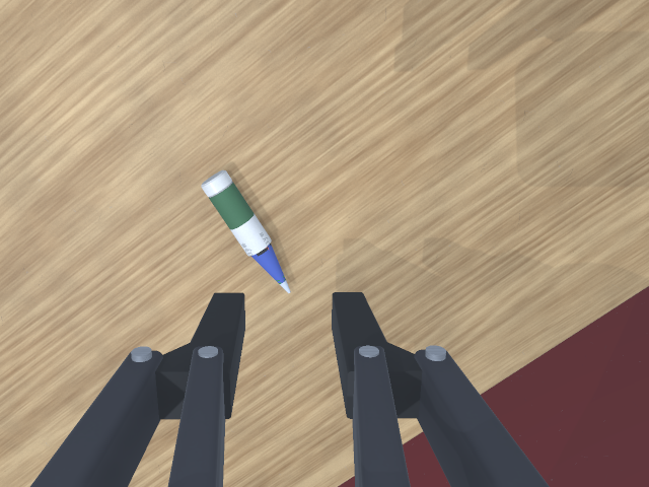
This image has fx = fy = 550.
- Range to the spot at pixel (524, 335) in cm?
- 39.4 cm.
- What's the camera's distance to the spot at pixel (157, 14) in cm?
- Close to 30.4 cm.
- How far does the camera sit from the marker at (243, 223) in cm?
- Looks like 32.9 cm.
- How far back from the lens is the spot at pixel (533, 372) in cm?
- Approximately 45.5 cm.
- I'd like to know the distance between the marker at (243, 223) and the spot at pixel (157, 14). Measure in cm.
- Roughly 12.7 cm in a straight line.
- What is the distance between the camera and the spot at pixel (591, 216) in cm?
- Looks like 37.1 cm.
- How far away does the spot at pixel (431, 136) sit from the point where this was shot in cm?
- About 34.3 cm from the camera.
